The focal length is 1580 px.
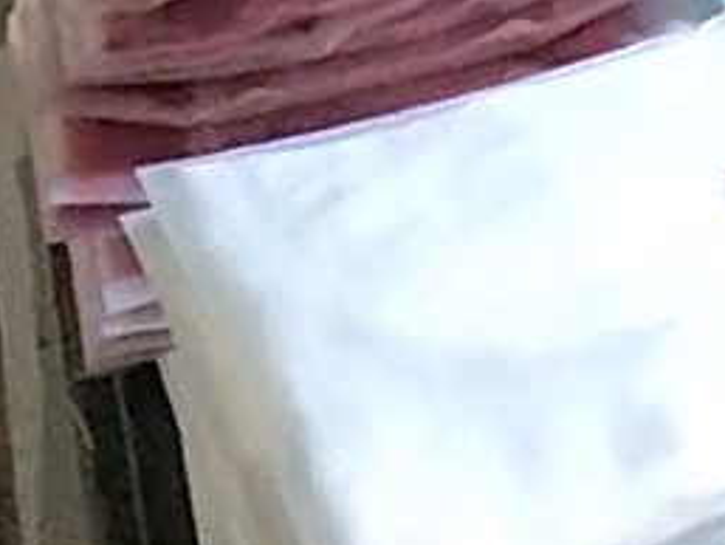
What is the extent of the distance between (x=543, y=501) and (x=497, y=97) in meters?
0.189

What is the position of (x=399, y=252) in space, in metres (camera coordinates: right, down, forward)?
(0.014, -0.007, 0.573)

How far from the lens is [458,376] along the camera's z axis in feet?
1.769

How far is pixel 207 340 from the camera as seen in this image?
0.584m

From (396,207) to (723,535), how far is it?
173 millimetres

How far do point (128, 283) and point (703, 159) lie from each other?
0.867 feet

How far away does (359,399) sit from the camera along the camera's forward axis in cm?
53.7

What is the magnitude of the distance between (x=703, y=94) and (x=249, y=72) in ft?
0.654

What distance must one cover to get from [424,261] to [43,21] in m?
0.261

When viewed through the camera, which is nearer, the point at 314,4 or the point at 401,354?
the point at 401,354

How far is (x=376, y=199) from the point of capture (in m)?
0.595

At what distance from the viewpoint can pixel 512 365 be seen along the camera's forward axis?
542mm

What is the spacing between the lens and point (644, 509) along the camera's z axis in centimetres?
51.1

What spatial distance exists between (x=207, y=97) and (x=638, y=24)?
199mm

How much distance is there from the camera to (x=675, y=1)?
28.22 inches

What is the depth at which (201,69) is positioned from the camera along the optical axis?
27.08 inches

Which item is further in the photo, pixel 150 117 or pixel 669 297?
pixel 150 117

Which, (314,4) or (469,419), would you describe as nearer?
(469,419)

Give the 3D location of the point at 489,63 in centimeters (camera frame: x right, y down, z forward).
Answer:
(5.8, -9.5, 72.2)

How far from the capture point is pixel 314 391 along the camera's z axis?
21.36 inches

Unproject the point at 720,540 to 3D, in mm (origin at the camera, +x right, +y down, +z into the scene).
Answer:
(117, 87, 506)
